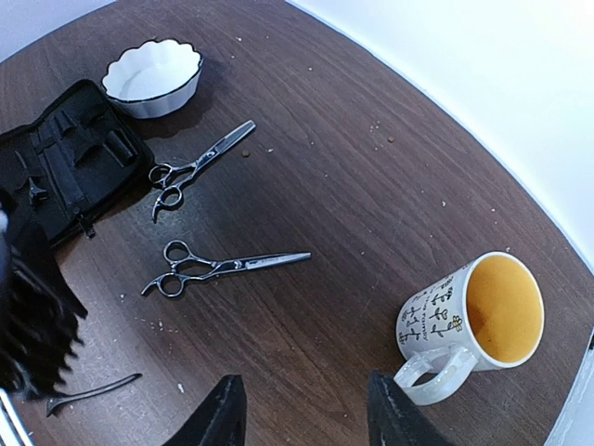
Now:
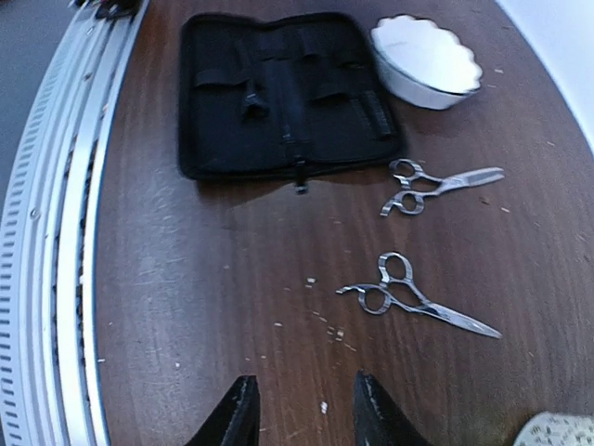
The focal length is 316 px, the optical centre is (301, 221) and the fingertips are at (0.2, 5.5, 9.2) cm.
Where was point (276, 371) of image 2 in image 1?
[131, 376]
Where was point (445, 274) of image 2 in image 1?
[227, 233]
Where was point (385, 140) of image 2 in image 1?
[132, 162]
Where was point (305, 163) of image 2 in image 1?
[83, 215]
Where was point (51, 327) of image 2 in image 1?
out of view
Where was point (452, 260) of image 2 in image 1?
[229, 219]
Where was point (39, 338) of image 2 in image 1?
out of view
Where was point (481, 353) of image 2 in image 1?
[299, 278]
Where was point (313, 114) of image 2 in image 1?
[80, 174]
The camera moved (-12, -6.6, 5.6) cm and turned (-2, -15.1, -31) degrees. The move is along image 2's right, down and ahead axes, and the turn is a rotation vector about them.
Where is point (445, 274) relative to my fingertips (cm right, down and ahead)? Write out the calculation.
Same point in image 1: (227, 233)
Lens distortion: too large to triangulate
Depth by eye ≈ 26.6 cm
Right of the camera ≈ 13.2 cm
Down from the camera ≈ 4.9 cm
From the fingertips = (right, down, depth) − fingertips = (13.2, 4.9, 26.6) − (0.2, 5.5, 9.2) = (13.0, -0.6, 17.4) cm
Is that point where the fingertips would close? no
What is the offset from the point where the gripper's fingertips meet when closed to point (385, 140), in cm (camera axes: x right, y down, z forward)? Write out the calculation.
Same point in image 1: (132, 162)
Lens distortion: too large to triangulate
Depth by eye ≈ 28.3 cm
Right of the camera ≈ 7.9 cm
Down from the camera ≈ -7.5 cm
From the fingertips = (right, down, depth) − fingertips = (7.9, -7.5, 28.3) − (0.2, 5.5, 9.2) = (7.7, -13.0, 19.1) cm
Is that point where the fingertips would close? no
